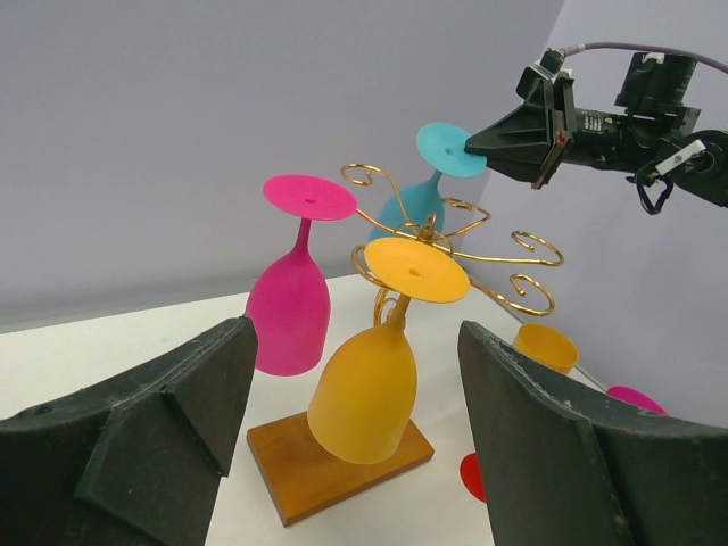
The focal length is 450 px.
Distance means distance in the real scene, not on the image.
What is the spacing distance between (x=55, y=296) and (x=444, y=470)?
1.974 feet

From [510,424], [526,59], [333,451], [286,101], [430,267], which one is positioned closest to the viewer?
[510,424]

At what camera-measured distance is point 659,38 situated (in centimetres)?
73.2

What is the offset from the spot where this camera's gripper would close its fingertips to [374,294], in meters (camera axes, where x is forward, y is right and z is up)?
(0.736, 0.016, -0.017)

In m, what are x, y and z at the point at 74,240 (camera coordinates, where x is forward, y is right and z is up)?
(0.607, -0.405, 0.051)

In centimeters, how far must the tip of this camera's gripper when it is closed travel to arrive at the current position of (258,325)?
25.8

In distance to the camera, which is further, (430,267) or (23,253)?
(23,253)

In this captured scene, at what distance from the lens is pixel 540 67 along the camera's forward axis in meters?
0.50

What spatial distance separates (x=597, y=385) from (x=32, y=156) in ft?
3.18

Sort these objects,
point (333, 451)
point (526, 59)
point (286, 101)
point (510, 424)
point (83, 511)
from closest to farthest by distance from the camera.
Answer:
point (83, 511), point (510, 424), point (333, 451), point (286, 101), point (526, 59)

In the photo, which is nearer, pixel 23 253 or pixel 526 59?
pixel 23 253

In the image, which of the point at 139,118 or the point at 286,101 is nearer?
the point at 139,118

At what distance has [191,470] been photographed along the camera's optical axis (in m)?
0.10

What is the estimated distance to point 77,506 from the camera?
0.06 m

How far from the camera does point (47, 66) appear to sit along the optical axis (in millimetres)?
479

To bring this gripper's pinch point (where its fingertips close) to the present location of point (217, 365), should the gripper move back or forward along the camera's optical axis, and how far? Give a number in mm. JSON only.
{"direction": "back", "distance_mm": 35}

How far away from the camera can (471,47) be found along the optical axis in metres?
0.79

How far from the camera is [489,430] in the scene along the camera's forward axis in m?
0.11

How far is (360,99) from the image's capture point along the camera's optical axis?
0.72 meters

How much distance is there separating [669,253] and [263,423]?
718 millimetres

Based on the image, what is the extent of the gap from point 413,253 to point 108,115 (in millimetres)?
451

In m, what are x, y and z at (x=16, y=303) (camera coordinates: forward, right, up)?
(0.615, -0.492, -0.036)

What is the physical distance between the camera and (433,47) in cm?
74.4

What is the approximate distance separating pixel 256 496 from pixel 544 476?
19.51 inches

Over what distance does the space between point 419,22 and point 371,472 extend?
2.182ft

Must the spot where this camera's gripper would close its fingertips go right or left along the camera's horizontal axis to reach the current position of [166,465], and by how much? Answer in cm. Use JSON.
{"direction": "left", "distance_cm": 3.5}

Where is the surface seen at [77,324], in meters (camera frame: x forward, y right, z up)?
(0.634, -0.419, -0.068)
